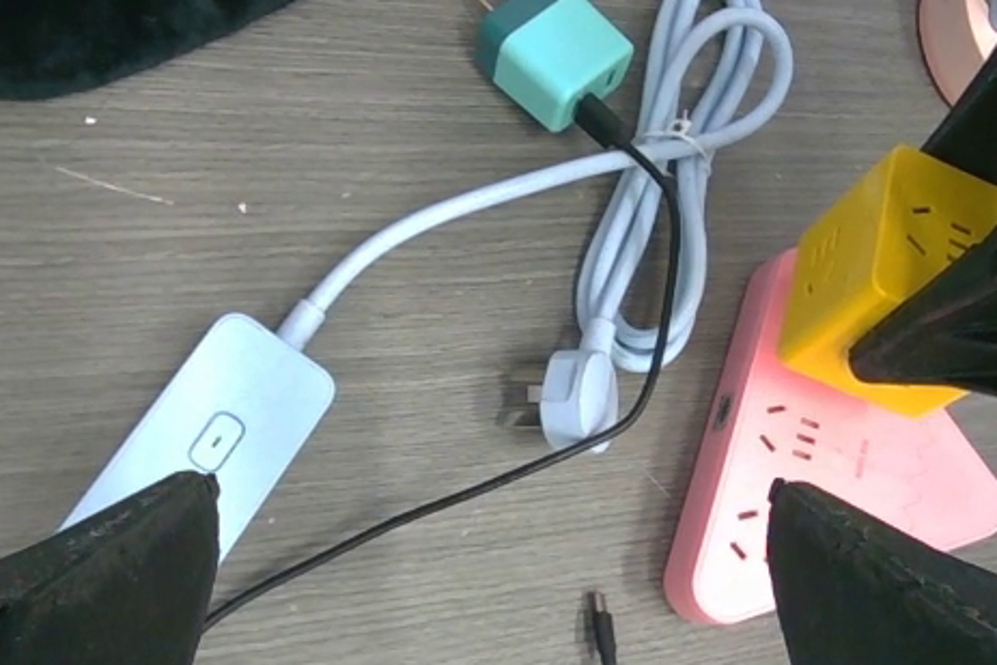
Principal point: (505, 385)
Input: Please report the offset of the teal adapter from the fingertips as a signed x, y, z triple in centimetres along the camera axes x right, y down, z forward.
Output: 2.0, -13.8, 18.4
